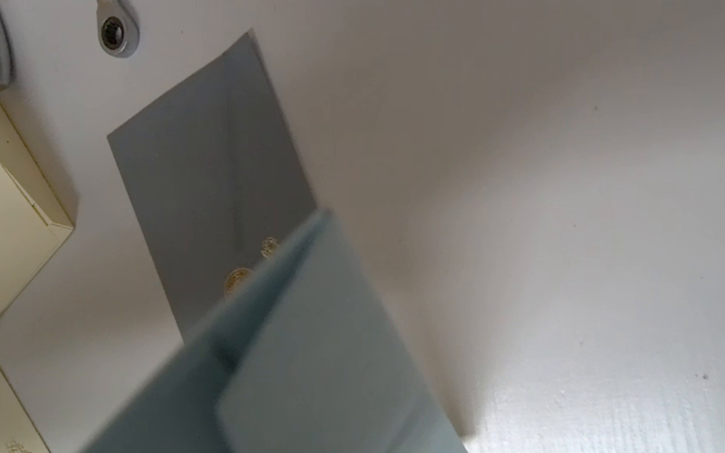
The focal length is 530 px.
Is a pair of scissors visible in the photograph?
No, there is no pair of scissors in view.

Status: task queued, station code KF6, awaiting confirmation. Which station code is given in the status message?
Station code KF6.

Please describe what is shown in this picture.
A blurred blue-grey folded paper item resembling an envelope is in the foreground, above a pale surface holding a flat dark grey paper item with gold markings, a ring-ended metal spanner and parts of cream-coloured objects at the left edge.

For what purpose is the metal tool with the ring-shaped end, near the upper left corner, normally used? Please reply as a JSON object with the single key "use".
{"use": "tightening and loosening nuts and bolts"}

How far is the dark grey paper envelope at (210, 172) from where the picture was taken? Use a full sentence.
The camera sees the dark grey paper envelope at (210, 172) at a depth of 293 millimetres.

